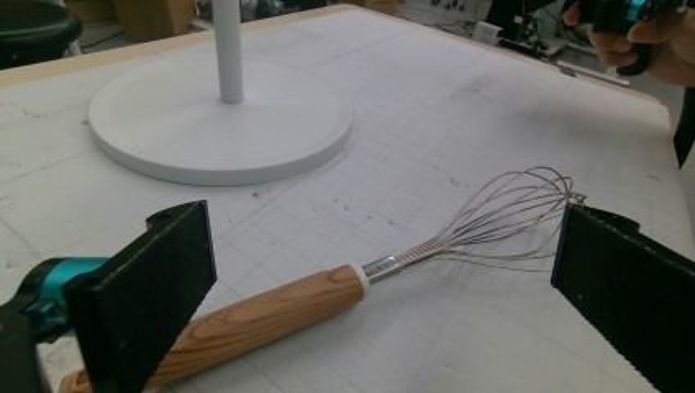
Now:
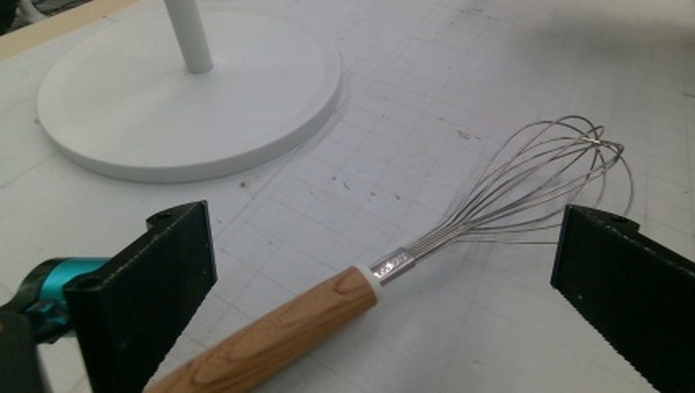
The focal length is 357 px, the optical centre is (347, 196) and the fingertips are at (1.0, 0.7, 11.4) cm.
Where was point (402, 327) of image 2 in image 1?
[384, 326]
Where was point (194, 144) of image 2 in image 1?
[218, 156]
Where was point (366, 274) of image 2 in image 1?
[357, 270]
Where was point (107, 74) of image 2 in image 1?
[151, 94]
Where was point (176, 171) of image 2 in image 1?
[199, 174]
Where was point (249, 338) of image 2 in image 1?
[247, 307]
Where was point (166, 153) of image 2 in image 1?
[192, 159]
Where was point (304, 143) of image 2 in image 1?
[313, 169]
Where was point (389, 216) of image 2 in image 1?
[381, 237]
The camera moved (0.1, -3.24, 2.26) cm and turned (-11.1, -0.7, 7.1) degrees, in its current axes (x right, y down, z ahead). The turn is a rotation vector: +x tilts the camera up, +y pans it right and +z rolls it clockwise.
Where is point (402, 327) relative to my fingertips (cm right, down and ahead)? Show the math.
Match in image 1: (384, 326)
Lens distortion: small
Corrected for the turn = (384, 326) rotated by (11.1, 0.7, -7.1) degrees = (397, 247)
Shift in y = 247 - 327 = -80 px
Pixels from centre = 247 - 196 = 51 px
Depth = (focal length · move down - pixels from centre · move ahead) / shift = (357 · (-3.24) - 51 · 2.26) / (-80) = (-1156.68 - 115.26) / (-80) = -1271.94 / (-80) = 15.9 cm
Right of the camera = (x - centre x) · depth / focal length = (402 - 347) · 15.9 / 357 = 2.4 cm
Down from the camera = (y - centre y) · depth / focal length = (327 - 196) · 15.9 / 357 = 5.8 cm
From the fingertips = (right, down, depth) - fingertips = (2.4, 5.8, 15.9) - (1.0, 0.7, 11.4) = (1.4, 5.1, 4.5) cm
Between the fingers? no
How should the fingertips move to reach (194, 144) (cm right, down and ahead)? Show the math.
Match in image 1: (218, 156)
Lens distortion: small
Corrected for the turn = (218, 156) rotated by (11.1, 0.7, -7.1) degrees = (210, 101)
Shift in y = 101 - 144 = -43 px
Pixels from centre = 101 - 196 = -95 px
Depth = (focal length · move down - pixels from centre · move ahead) / shift = (357 · (-3.24) - (-95) · 2.26) / (-43) = (-1156.68 - (-214.7)) / (-43) = -941.98 / (-43) = 21.9 cm
Right of the camera = (x - centre x) · depth / focal length = (194 - 347) · 21.9 / 357 = -9.4 cm
Down from the camera = (y - centre y) · depth / focal length = (144 - 196) · 21.9 / 357 = -3.2 cm
From the fingertips = (right, down, depth) - fingertips = (-9.4, -3.2, 21.9) - (1.0, 0.7, 11.4) = (-10.4, -3.9, 10.5) cm
Between the fingers? no
